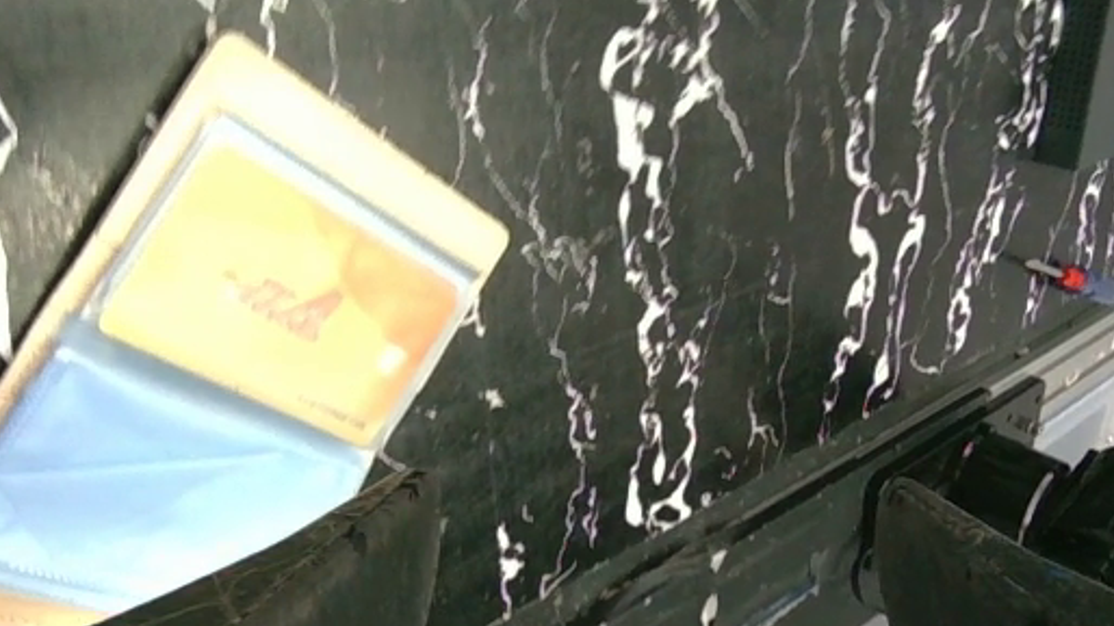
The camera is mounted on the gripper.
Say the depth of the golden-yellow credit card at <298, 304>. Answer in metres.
0.256
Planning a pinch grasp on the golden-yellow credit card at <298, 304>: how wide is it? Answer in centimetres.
5.5
